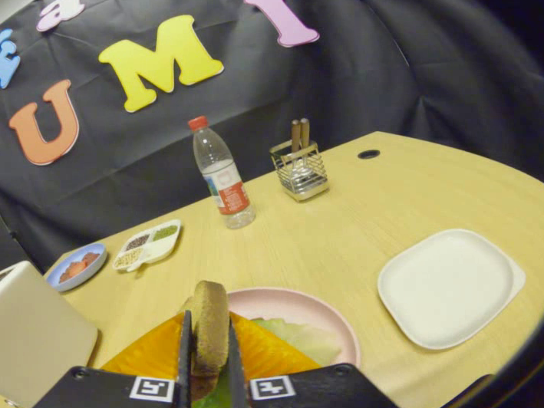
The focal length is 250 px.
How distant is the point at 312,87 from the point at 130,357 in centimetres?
91.8

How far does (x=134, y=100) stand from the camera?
0.657 metres

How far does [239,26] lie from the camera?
647mm

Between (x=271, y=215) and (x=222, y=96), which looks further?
(x=222, y=96)

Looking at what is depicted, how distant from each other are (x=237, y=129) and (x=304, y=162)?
41.3 centimetres

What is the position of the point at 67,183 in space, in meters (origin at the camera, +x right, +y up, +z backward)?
(-0.712, 0.085, -0.650)

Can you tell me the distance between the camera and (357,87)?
799 mm

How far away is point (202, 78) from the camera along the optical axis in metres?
0.693

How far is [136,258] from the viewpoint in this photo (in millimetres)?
424

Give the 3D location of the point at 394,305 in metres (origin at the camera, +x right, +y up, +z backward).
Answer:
(0.121, -0.104, -0.189)

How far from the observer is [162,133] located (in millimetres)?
716

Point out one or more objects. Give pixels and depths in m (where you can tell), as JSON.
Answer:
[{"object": "wire cutlery holder", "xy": [301, 168]}, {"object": "white divided dish", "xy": [147, 245], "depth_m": 0.476}, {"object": "small blue dish", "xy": [77, 266], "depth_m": 0.429}, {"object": "pink plate", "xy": [322, 314], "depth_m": 0.196}, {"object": "greener leaf", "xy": [213, 405]}, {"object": "cream toaster", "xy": [19, 332]}]

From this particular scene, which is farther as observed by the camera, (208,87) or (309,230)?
(208,87)

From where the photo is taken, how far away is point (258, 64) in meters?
0.713

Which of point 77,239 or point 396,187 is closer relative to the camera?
point 396,187

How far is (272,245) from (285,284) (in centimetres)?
10.2

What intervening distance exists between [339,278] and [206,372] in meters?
0.203

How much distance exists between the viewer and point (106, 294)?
13.11 inches
